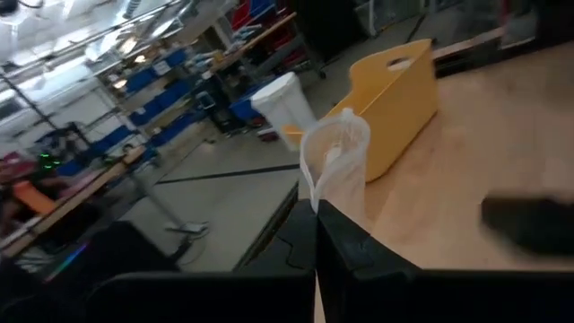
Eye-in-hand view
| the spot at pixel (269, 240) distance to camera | 48.0 cm |
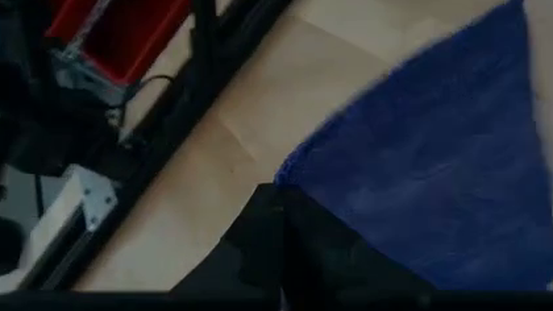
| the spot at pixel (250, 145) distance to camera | 38.6 cm |
